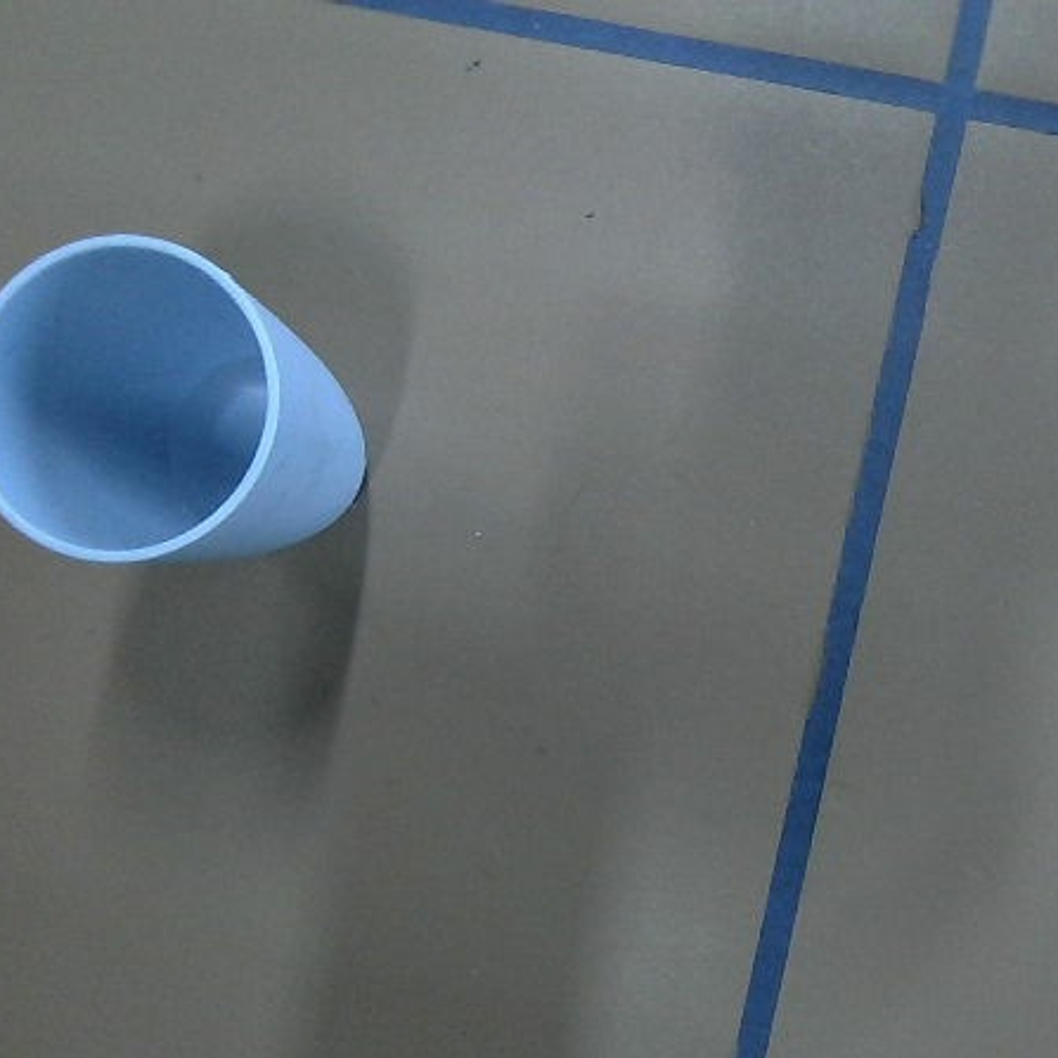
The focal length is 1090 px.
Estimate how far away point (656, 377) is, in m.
0.359
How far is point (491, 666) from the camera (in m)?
0.358
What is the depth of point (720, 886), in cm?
35.1
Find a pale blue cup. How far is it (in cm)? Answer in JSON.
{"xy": [147, 420], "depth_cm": 33.7}
